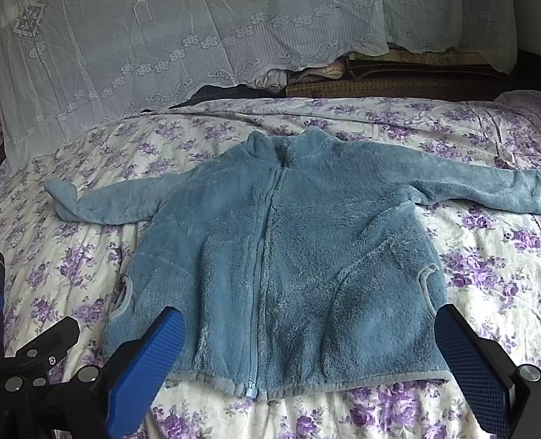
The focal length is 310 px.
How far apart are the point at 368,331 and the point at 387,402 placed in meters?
0.059

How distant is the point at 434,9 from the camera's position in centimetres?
60.2

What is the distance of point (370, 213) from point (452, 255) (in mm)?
105

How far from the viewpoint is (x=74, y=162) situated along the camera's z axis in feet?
2.410

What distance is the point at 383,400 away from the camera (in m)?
0.192

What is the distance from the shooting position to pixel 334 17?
0.668m

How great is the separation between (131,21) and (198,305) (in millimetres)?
905

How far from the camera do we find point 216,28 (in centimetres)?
75.9

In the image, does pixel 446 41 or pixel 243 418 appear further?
pixel 446 41

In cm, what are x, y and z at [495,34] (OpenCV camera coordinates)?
(62.7, -55.0, 59.7)

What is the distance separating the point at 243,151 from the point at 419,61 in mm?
583

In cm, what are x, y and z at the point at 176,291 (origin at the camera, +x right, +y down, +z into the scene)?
(-9.2, 6.9, 28.4)

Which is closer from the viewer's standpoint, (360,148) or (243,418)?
(243,418)

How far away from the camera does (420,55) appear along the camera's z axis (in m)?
0.691

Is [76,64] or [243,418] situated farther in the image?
[76,64]

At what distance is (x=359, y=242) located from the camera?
318 millimetres

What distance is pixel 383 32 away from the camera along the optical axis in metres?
0.649
